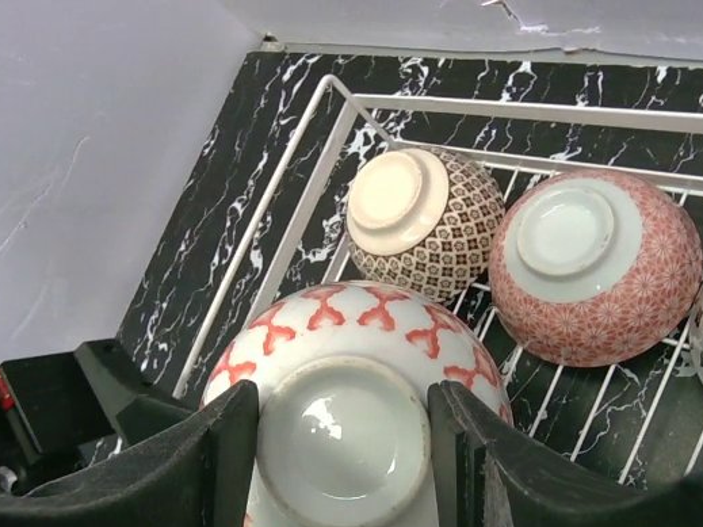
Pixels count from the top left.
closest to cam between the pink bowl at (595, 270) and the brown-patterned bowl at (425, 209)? The pink bowl.
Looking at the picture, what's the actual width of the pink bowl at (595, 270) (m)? Approx. 0.108 m.
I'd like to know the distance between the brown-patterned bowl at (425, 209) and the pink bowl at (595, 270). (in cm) Approx. 10.9 cm.
